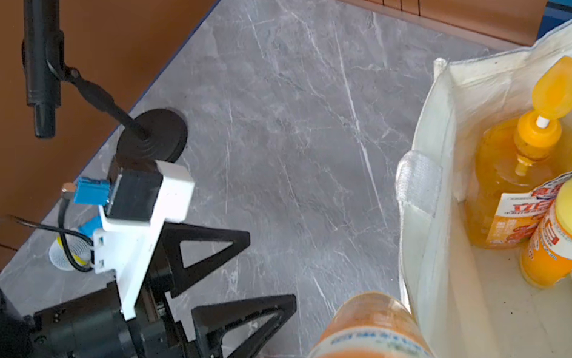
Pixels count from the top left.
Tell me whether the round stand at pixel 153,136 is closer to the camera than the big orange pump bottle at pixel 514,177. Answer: No.
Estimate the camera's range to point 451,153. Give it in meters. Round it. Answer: It's 0.31 meters away.
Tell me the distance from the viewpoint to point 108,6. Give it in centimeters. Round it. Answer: Estimated at 72 centimeters.
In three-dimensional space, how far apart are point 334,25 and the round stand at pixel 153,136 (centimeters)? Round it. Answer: approx 35 centimeters
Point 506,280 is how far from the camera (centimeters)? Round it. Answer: It's roughly 46 centimeters from the lens.
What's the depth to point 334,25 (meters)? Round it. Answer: Roughly 0.72 meters from the viewpoint.
